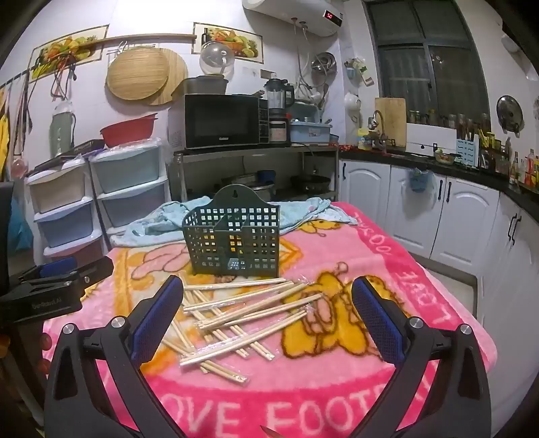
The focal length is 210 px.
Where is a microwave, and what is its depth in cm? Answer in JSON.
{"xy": [201, 120], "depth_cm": 81.4}
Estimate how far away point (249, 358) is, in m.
0.216
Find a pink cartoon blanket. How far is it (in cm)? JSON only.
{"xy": [326, 374], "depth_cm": 18.6}
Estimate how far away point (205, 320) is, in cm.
26.6
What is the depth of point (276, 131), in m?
1.112
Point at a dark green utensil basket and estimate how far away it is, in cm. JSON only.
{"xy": [231, 235], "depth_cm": 35.4}
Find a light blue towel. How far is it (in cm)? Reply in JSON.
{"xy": [161, 225], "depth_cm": 56.4}
